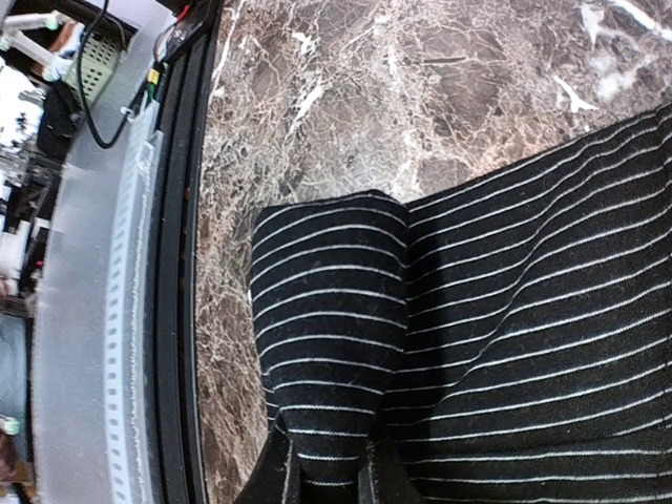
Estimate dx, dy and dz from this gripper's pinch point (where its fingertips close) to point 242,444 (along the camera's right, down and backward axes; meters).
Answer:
(-0.035, 0.027, -0.037)

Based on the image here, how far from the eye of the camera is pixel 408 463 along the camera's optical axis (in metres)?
0.08

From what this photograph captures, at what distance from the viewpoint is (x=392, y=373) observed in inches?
2.92

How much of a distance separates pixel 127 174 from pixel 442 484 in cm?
31.4

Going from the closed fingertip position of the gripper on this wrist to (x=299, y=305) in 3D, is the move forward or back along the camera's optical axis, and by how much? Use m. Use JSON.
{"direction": "back", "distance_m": 0.018}

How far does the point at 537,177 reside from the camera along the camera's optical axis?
0.08m

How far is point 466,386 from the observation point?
3.06 inches

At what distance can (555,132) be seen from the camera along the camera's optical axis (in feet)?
0.28

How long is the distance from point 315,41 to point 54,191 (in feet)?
2.15

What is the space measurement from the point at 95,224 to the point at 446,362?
350 mm

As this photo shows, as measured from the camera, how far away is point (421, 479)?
7.5cm

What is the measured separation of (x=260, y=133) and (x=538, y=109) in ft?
0.41

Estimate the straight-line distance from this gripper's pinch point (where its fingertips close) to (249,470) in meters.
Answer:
0.06

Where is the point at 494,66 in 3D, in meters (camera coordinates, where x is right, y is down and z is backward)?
(0.058, -0.063, -0.103)

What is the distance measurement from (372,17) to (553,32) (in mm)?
86

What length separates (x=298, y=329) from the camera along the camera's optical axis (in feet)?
0.24

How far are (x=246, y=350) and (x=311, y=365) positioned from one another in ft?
0.26

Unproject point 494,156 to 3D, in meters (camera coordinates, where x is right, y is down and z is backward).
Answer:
(0.051, -0.029, -0.098)

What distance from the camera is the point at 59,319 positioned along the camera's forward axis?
13.71 inches

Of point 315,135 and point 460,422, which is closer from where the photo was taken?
point 460,422

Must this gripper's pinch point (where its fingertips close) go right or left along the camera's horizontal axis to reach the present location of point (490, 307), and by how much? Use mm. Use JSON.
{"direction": "right", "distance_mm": 41}

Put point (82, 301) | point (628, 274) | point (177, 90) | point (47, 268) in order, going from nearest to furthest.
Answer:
point (628, 274)
point (177, 90)
point (82, 301)
point (47, 268)

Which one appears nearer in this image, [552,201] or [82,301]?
[552,201]

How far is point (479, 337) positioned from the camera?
0.268ft

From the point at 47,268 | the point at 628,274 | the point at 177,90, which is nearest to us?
the point at 628,274

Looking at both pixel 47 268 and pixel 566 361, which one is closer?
pixel 566 361

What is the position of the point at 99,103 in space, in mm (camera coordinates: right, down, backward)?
(-401, -262, -512)
